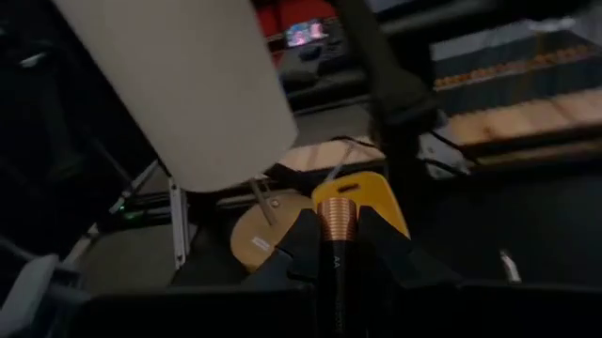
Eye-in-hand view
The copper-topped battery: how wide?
11 millimeters
